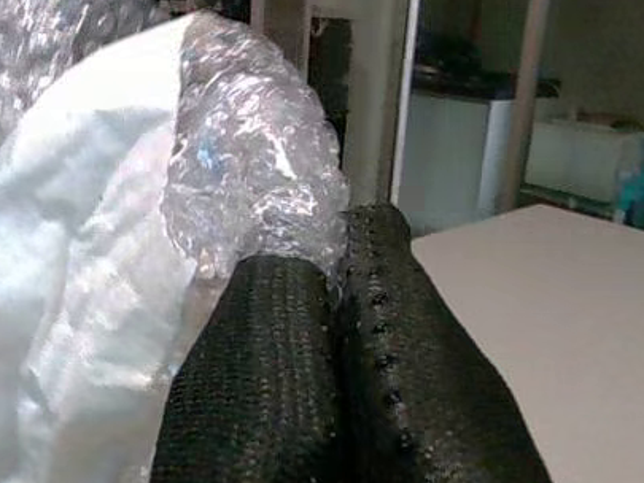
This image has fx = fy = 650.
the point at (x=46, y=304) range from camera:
108mm
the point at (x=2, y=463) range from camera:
109mm
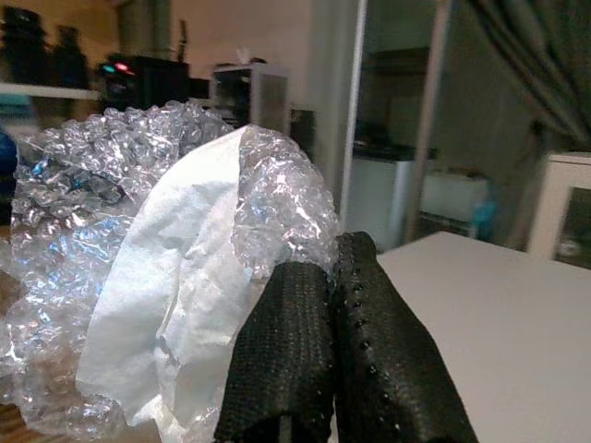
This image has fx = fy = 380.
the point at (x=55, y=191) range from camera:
119mm
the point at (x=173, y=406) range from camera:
105mm
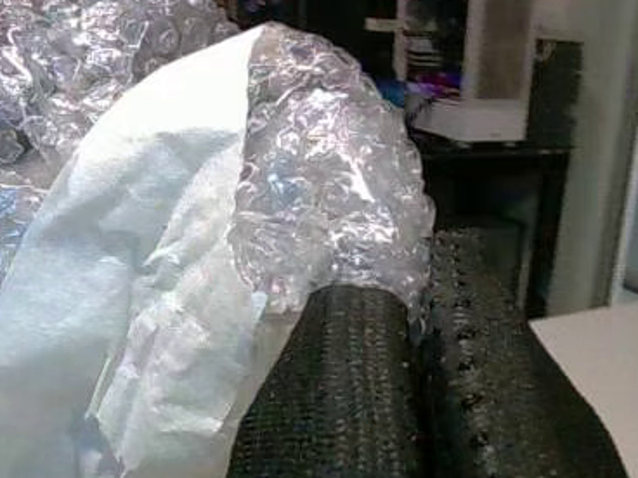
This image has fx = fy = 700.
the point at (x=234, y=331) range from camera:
99mm
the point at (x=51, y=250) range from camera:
113mm
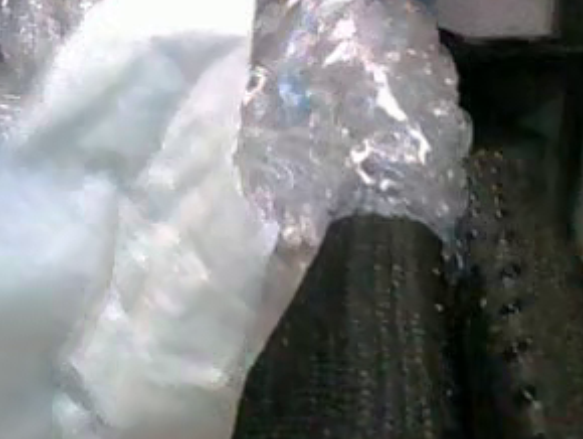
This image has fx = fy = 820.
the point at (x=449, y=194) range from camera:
88mm
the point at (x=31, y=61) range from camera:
120mm
